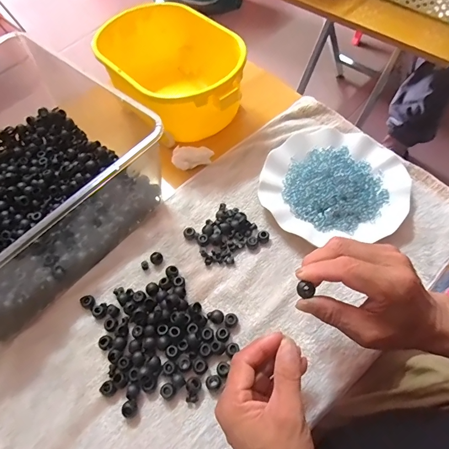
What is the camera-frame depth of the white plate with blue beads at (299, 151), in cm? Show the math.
Opposite edges: (258, 187), (411, 187)
Physical size across the line of sight ≈ 19.9 cm
Size in the image = 411 − 258 = 153 px
Focal length ≈ 360 px
Distance = focal length × physical size / size in the image = 360 × 19.9 / 153 = 46.8 cm
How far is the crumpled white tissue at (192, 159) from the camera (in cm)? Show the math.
Opposite edges: (172, 152), (213, 154)
Physical size across the line of sight ≈ 5.9 cm
Size in the image = √((213 − 172)² + (154 − 152)²) = 41 px
Distance = focal length × physical size / size in the image = 360 × 5.9 / 41 = 51.8 cm
